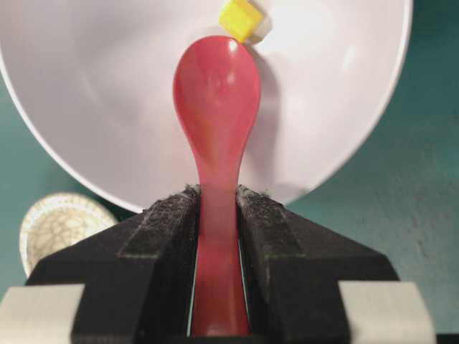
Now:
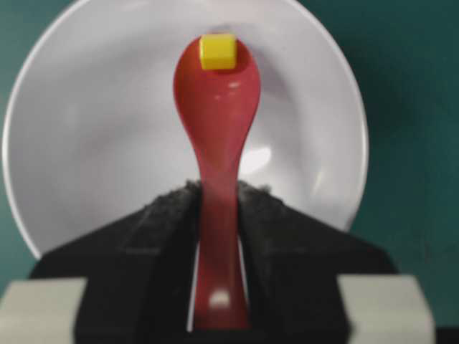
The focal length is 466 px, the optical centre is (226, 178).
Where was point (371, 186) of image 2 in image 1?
[415, 52]
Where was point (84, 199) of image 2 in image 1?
[92, 66]
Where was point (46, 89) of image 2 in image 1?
out of view
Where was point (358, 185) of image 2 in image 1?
[398, 60]
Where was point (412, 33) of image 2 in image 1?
out of view
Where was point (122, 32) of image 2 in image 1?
out of view
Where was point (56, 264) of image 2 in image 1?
on the gripper
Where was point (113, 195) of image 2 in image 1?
[123, 60]
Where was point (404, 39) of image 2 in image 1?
out of view
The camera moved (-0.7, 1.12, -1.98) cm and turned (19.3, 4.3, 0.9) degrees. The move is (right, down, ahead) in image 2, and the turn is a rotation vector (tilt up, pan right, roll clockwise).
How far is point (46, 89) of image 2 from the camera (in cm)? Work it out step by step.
In image 1: out of view, so can't triangulate
Depth by eye ≈ 20.7 cm
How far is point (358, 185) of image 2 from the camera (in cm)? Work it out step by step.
In image 1: (398, 60)
Lens distortion: small
Corrected for the turn = (398, 60) rotated by (-19.3, -4.3, -0.9) degrees = (354, 218)
Disparity in y = 218 - 185 = 33 px
Pixels from centre = 218 - 178 = 40 px
Depth = (focal length * move down - pixels from centre * move ahead) / disparity = (466 * 1.12 - 40 * (-1.98)) / 33 = (521.92 - (-79.2)) / 33 = 601.12 / 33 = 18.2 cm
